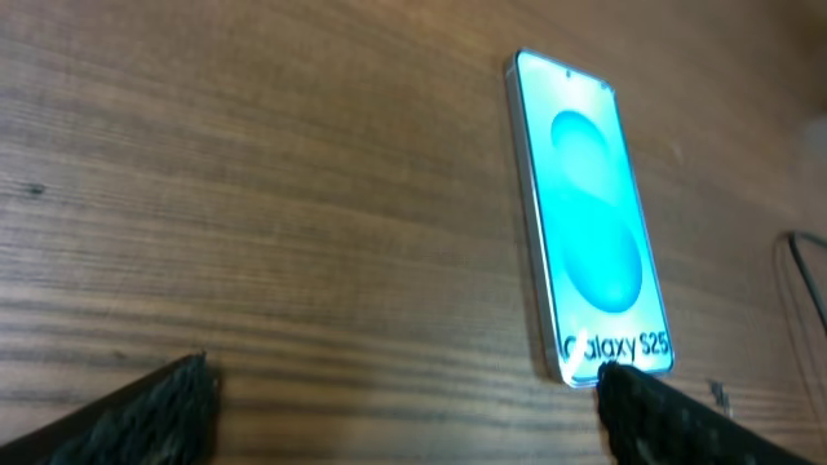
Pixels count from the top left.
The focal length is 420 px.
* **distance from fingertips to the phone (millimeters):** 110
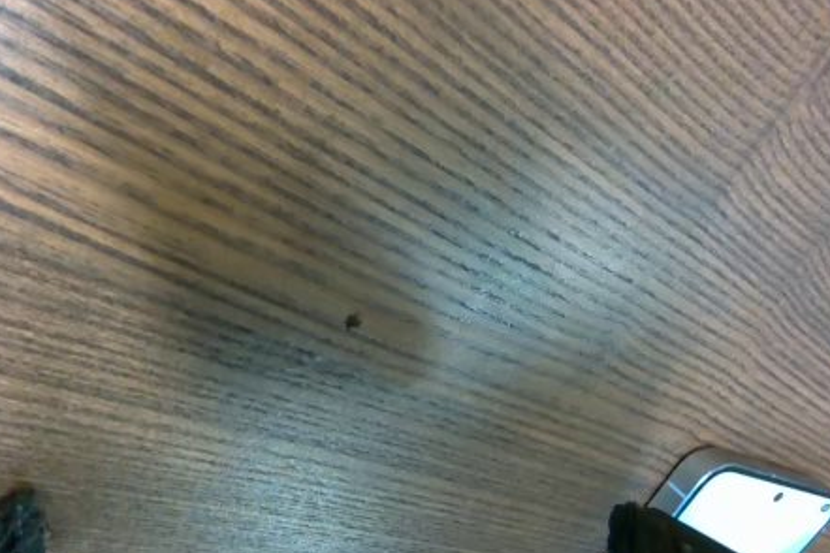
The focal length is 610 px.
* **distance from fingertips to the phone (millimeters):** 132
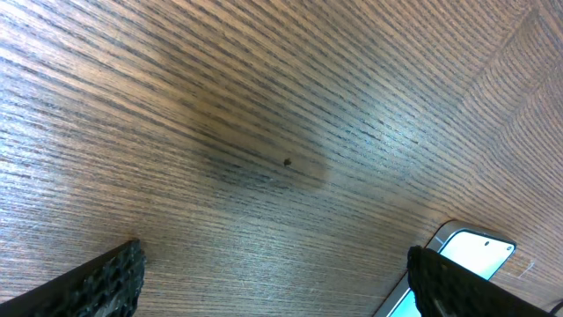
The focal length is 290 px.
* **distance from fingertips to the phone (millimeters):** 130
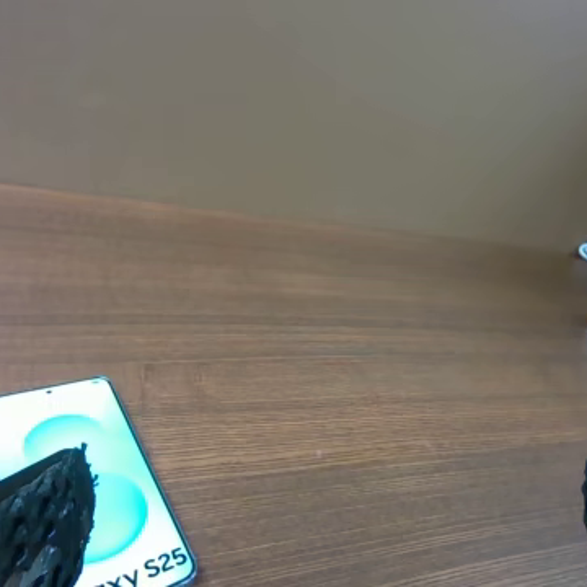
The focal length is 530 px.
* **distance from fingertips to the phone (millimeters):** 259
